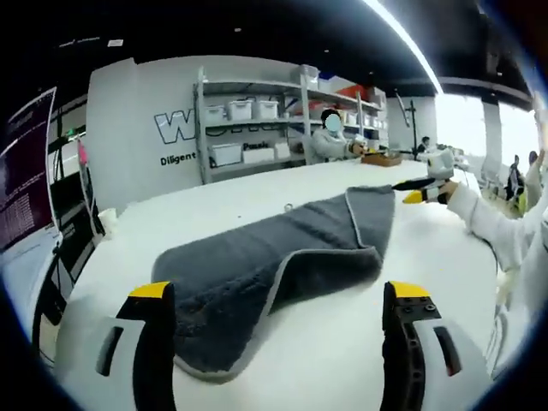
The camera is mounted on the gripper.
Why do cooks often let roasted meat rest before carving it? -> Resting helps the meat hold on to its juices when it is cut.
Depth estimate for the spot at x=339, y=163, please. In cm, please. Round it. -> 139 centimeters
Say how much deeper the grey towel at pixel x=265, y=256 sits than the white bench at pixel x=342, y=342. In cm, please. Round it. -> 16 centimeters
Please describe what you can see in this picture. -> A partly folded dark grey towel lies on a white table between two yellow-tipped grippers, with people and shelves of storage boxes in the background.
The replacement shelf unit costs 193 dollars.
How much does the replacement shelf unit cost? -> 193 dollars
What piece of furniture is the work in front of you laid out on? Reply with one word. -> Table
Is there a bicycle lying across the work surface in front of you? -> No, there isn't.
